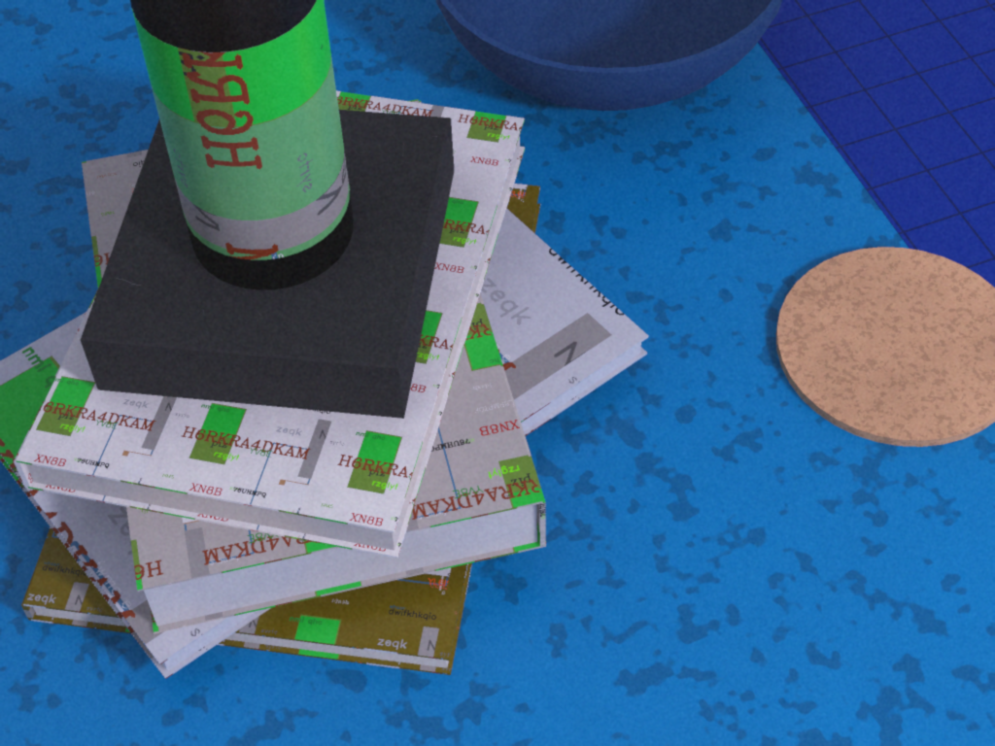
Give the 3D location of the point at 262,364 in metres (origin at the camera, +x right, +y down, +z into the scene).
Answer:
(-0.075, -0.003, 0.537)

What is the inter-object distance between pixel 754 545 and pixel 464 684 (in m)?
0.115

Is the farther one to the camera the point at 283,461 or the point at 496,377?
the point at 496,377

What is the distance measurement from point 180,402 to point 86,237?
16.5 centimetres

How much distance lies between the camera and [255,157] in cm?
50.1

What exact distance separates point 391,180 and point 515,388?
9.1cm

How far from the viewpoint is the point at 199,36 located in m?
0.463

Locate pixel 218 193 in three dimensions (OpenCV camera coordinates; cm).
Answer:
(-8.5, -5.5, 51.5)

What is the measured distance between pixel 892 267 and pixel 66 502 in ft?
1.077

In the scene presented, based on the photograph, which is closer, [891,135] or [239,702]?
[239,702]

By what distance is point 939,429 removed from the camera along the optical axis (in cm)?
62.0

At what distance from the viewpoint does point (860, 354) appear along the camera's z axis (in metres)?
0.642

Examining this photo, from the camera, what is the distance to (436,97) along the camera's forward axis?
0.739 m

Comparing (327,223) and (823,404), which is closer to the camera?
(327,223)

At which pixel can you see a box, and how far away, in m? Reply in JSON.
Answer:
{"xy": [295, 329], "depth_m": 0.538}

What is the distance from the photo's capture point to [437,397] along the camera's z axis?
1.859 ft

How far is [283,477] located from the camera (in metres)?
0.538

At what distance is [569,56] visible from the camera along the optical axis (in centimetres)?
74.7
